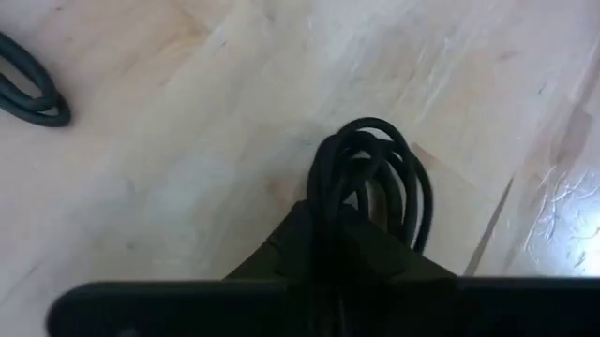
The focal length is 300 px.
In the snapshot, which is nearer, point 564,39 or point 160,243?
point 160,243

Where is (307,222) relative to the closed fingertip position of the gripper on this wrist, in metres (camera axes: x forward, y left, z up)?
(-0.027, 0.008, 0.004)

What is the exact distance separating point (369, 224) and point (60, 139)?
86mm

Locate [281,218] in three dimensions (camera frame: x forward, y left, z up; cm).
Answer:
(8.7, 0.5, -1.5)

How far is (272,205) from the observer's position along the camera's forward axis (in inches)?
3.41

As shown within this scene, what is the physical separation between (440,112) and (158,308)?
94 millimetres

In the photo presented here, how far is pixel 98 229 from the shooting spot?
7.9 centimetres

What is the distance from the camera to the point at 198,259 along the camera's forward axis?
0.08 meters

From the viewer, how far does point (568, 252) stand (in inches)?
3.77

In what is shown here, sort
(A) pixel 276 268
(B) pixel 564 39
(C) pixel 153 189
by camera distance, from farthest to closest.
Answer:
(B) pixel 564 39
(C) pixel 153 189
(A) pixel 276 268

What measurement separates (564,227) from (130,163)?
13.4 centimetres

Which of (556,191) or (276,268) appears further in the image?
(556,191)

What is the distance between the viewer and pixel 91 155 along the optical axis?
0.08 m

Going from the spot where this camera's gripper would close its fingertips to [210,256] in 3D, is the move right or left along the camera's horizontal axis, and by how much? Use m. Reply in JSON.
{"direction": "left", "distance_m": 0.034}

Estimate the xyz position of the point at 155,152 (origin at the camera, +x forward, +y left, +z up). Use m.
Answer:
(0.084, 0.039, 0.004)

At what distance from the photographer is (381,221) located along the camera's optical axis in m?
0.11

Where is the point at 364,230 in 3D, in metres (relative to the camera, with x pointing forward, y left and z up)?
(0.082, -0.018, -0.017)

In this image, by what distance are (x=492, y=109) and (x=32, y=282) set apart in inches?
5.48

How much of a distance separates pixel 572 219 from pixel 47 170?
156mm

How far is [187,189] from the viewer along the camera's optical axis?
0.08 metres

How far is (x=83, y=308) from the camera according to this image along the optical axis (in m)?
0.03

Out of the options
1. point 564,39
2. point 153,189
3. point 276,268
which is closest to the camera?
point 276,268

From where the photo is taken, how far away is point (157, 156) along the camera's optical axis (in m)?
0.08

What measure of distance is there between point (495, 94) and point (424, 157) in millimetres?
34

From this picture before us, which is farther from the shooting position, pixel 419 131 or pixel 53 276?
pixel 419 131

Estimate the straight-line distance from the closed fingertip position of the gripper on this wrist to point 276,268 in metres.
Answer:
0.05
